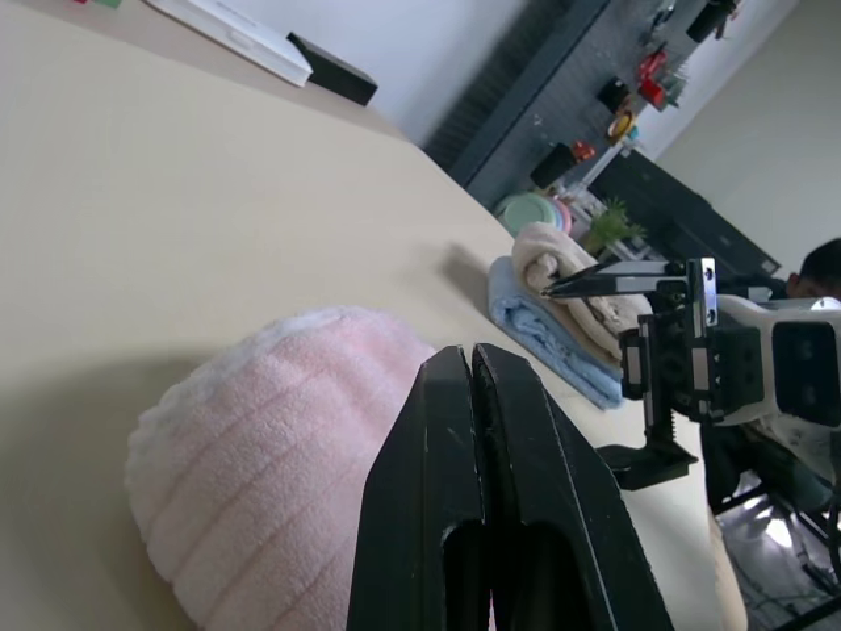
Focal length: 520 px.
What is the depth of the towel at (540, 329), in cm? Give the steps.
Actual size ≈ 16.7 cm
Opposite edges: (489, 276), (615, 407)
Size in pixels = √((615 − 489)² + (407 − 276)²) = 182 px
Depth = focal length × actual size ÷ size in pixels = 520 × 16.7 ÷ 182 = 47.7 cm
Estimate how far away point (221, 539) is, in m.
0.116
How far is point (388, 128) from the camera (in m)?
0.826
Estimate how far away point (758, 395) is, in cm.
22.4
